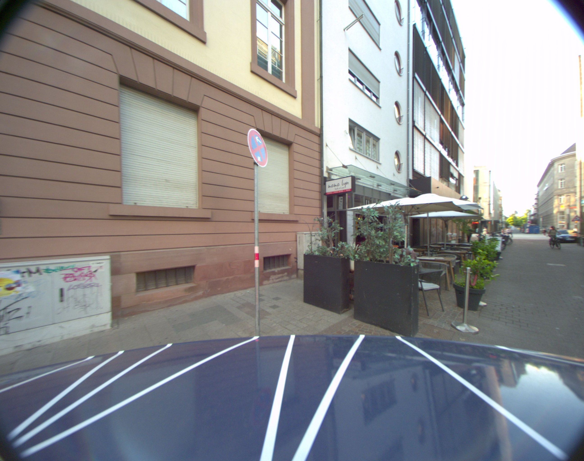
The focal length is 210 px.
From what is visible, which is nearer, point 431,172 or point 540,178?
point 431,172

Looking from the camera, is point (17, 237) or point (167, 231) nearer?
point (17, 237)

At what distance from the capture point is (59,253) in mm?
2961

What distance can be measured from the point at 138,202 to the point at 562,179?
8126 centimetres

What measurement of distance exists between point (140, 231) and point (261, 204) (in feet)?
9.25

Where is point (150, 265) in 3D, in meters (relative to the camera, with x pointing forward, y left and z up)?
(3.68, 2.56, -0.59)

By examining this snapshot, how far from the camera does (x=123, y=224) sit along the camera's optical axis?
341 centimetres

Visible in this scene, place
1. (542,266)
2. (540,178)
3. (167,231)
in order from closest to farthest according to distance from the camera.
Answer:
(167,231), (542,266), (540,178)

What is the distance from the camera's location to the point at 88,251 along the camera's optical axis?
317cm

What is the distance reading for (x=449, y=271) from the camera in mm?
5603

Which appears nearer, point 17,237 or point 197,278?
point 17,237

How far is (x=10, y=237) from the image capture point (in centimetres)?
268

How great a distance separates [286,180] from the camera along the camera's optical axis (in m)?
6.22

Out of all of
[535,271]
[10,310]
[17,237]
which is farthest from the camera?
[535,271]

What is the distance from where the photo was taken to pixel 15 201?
8.82ft

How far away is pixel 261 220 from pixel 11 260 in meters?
3.92

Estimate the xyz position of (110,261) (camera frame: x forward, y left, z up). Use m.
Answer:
(3.34, 2.97, -0.47)

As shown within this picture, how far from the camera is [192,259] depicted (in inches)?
164

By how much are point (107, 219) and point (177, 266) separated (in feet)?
4.34

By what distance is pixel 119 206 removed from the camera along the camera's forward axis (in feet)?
11.8

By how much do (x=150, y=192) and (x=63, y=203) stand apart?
1.14 metres

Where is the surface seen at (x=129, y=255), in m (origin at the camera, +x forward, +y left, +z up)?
(3.51, 2.79, -0.39)

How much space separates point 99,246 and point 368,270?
14.0 ft
